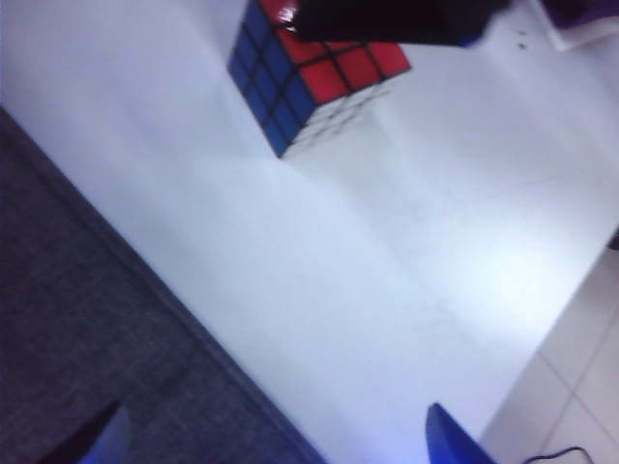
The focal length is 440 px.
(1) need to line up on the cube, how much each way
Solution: right 0.3 centimeters, then up 4.2 centimeters
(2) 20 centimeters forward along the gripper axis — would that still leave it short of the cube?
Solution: nope
